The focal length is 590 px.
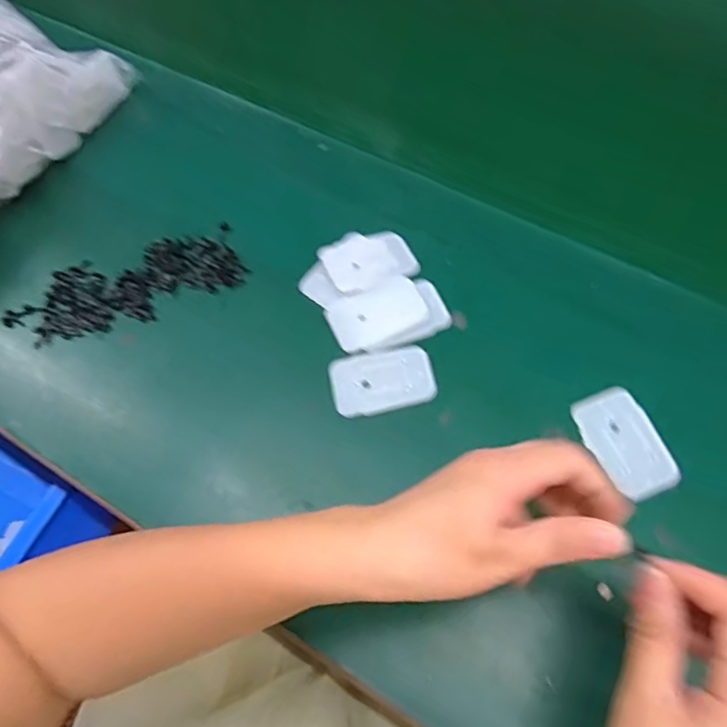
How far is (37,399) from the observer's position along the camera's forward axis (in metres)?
0.43

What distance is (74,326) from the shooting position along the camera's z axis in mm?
452

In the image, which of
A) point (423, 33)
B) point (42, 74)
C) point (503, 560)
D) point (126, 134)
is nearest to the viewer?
point (503, 560)

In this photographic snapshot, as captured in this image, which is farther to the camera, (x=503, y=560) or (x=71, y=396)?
(x=71, y=396)

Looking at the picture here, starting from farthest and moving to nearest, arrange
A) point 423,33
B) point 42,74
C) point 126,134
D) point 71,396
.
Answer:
point 423,33 > point 126,134 > point 42,74 > point 71,396

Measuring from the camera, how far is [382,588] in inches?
9.80

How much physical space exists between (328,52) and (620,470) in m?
1.48

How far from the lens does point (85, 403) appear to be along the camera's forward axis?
422 millimetres

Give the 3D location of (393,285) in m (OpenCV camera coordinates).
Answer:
(0.023, -0.058, 0.440)

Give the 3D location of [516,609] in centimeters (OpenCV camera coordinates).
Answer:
(9.1, 14.6, 34.1)

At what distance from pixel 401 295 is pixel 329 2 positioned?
1358 mm

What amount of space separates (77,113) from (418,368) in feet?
1.26

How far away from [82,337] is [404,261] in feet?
0.82

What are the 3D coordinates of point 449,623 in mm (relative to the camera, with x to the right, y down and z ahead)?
(53, 160, 352)

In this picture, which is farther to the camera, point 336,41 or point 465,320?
point 336,41

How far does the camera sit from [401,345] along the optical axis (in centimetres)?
42.3

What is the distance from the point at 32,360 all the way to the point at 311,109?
1.34 metres

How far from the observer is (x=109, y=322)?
1.495ft

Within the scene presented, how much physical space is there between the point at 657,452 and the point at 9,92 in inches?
21.82

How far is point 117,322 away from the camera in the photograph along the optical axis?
45.5 centimetres

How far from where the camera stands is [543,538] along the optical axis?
9.57 inches

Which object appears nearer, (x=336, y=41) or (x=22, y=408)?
(x=22, y=408)

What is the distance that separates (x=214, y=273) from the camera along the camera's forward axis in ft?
1.53
